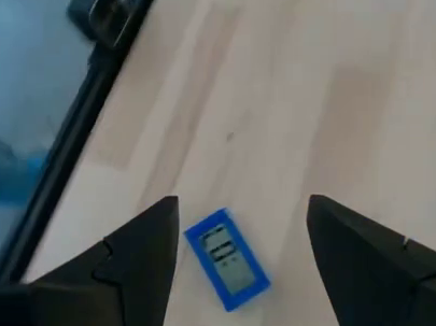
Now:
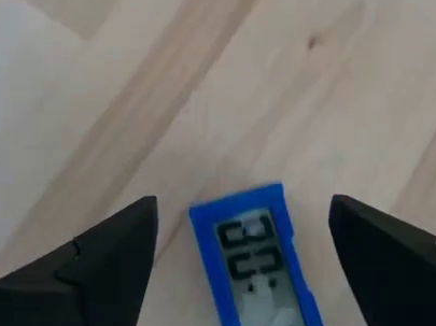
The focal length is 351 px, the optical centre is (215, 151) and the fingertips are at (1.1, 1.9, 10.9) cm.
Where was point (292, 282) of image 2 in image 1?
[243, 256]
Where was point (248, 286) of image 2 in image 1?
[223, 263]
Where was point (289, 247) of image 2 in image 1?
[236, 239]
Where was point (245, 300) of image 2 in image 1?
[223, 271]
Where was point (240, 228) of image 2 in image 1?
[212, 236]
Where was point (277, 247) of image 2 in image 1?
[232, 241]
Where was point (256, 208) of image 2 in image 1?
[218, 224]
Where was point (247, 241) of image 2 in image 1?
[216, 241]
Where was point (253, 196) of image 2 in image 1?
[215, 217]
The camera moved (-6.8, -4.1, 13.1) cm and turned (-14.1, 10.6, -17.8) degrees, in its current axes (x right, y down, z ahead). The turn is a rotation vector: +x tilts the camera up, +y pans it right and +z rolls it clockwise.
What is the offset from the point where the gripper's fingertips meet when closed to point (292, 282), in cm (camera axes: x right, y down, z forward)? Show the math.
Match in image 1: (243, 256)
Lens distortion: small
Corrected for the turn = (243, 256) rotated by (14.1, -10.6, 17.8) degrees = (159, 162)
Parallax in x = 159 - 292 = -133 px
Pixels from centre = 159 - 215 = -56 px
Depth = (focal length * move right - pixels from centre * move ahead) / parallax = (351 * (-6.8) - (-56) * 13.1) / (-133) = (-2386.8 - (-733.6)) / (-133) = -1653.2 / (-133) = 12.4 cm
Right of the camera = (x - centre x) * depth / focal length = (292 - 215) * 12.4 / 351 = 2.7 cm
Down from the camera = (y - centre y) * depth / focal length = (282 - 151) * 12.4 / 351 = 4.6 cm
Offset = (right, down, depth) - fingertips = (2.7, 4.6, 12.4) - (1.1, 1.9, 10.9) = (1.6, 2.7, 1.5) cm
Would the fingertips close on that exact spot? no
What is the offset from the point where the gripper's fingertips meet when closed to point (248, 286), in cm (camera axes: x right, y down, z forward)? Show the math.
Match in image 1: (223, 263)
Lens distortion: small
Corrected for the turn = (223, 263) rotated by (14.1, -10.6, 17.8) degrees = (139, 163)
Parallax in y = 163 - 286 = -123 px
Pixels from centre = 163 - 151 = 12 px
Depth = (focal length * move down - pixels from centre * move ahead) / parallax = (351 * (-4.1) - 12 * 13.1) / (-123) = (-1439.1 - 157.2) / (-123) = -1596.3 / (-123) = 13.0 cm
Right of the camera = (x - centre x) * depth / focal length = (248 - 215) * 13.0 / 351 = 1.2 cm
Down from the camera = (y - centre y) * depth / focal length = (286 - 151) * 13.0 / 351 = 5.0 cm
Offset = (right, down, depth) - fingertips = (1.2, 5.0, 13.0) - (1.1, 1.9, 10.9) = (0.1, 3.1, 2.1) cm
Would the fingertips close on that exact spot? no
